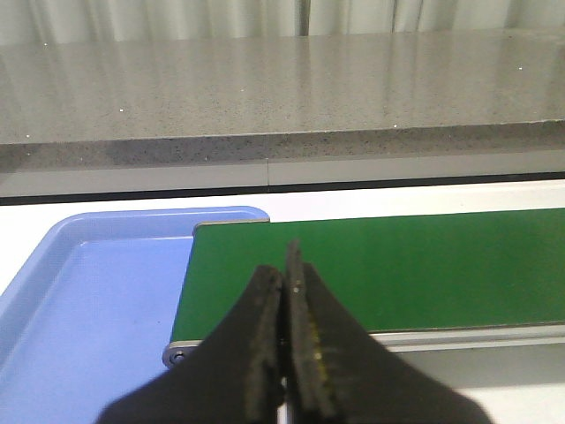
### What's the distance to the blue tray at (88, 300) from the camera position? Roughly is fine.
Around 45 centimeters.

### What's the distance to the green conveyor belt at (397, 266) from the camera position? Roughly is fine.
Around 39 centimeters.

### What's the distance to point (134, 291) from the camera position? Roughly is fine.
Around 46 centimeters.

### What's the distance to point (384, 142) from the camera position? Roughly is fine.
Around 59 centimeters.

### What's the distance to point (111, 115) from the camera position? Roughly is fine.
Around 65 centimeters.

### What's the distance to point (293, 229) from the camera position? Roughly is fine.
Around 44 centimeters.

